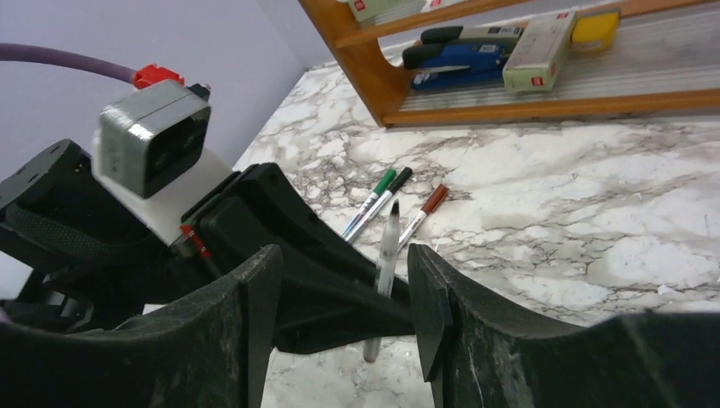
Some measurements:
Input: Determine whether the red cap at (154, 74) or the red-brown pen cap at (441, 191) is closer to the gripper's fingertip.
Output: The red cap
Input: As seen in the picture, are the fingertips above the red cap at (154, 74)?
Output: No
